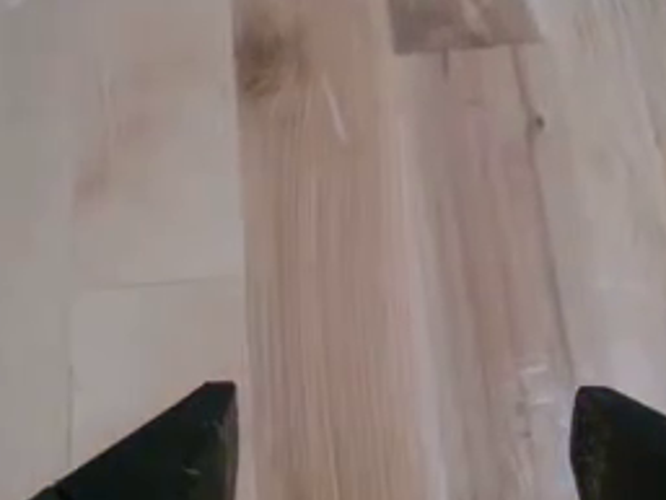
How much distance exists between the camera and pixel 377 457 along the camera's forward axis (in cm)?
19.5

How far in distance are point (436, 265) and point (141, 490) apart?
144 mm

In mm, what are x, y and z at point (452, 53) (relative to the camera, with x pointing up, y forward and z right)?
(53, 231, 32)

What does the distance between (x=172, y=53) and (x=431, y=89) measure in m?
0.07

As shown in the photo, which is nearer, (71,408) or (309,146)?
(71,408)

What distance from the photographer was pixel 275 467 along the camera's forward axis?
0.19 meters

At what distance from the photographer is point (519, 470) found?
0.635 ft

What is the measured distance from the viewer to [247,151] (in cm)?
22.2

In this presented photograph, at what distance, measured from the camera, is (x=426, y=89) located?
0.23 meters

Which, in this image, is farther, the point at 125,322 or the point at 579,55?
the point at 579,55

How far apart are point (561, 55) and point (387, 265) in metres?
0.08

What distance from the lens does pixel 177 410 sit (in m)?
0.10

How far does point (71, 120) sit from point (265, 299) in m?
0.07

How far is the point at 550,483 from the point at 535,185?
0.07 m

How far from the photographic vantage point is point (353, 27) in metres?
0.23

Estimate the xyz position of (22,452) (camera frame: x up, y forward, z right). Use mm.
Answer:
(-48, 197, -73)

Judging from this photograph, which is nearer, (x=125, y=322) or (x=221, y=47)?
(x=125, y=322)

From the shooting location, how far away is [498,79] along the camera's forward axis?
22.8cm

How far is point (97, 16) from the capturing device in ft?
0.78

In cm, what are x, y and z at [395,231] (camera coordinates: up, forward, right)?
(0.4, 21.4, 1.6)

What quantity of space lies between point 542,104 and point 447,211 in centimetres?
4.0
